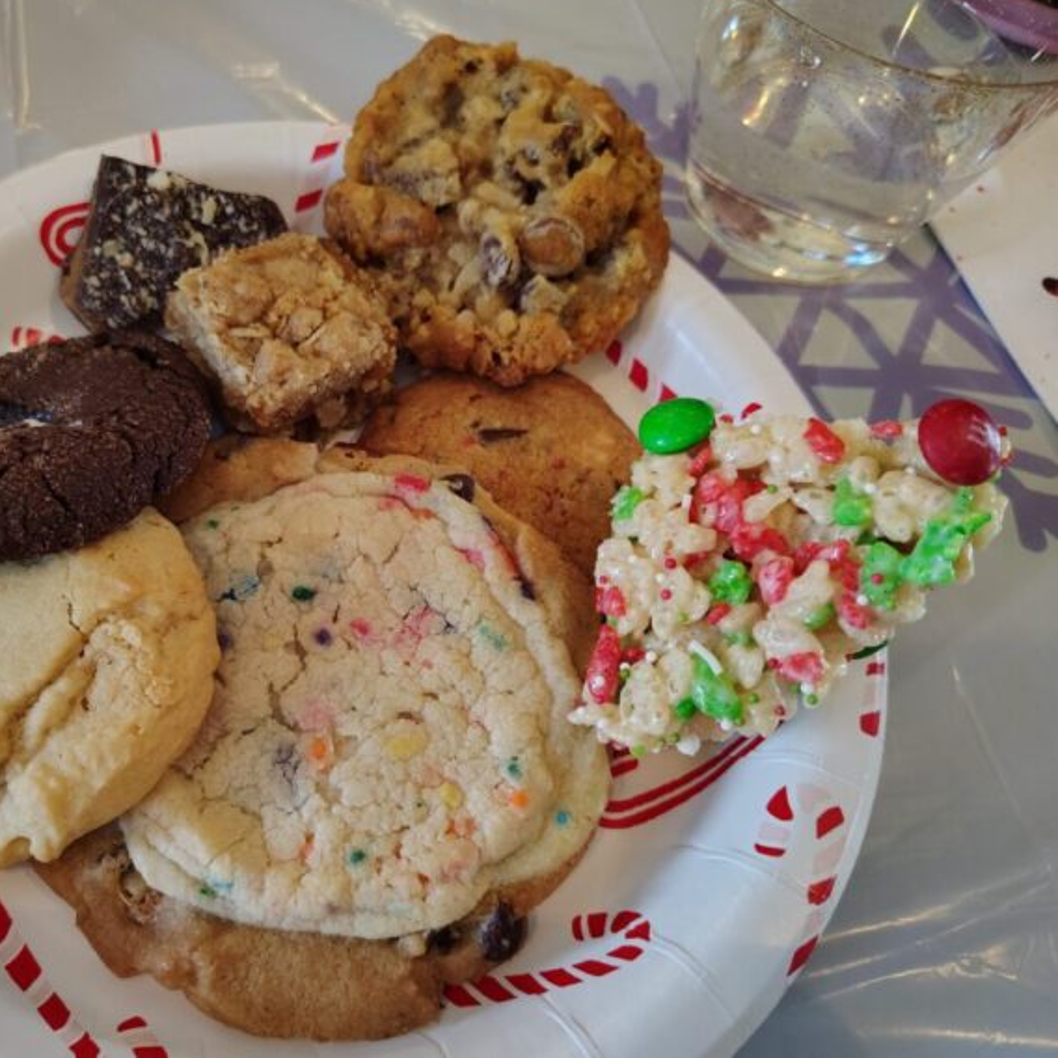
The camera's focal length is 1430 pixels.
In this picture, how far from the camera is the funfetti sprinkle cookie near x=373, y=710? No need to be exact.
24 centimeters
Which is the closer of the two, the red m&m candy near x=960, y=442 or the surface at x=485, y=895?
the red m&m candy near x=960, y=442
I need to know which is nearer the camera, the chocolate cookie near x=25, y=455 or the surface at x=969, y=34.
the chocolate cookie near x=25, y=455
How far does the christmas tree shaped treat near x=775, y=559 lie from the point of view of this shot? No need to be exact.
21 centimeters
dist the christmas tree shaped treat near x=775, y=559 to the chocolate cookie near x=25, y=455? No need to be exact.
12 centimeters
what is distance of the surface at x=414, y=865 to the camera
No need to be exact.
23 centimeters
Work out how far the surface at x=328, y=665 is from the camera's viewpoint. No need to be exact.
24 centimeters
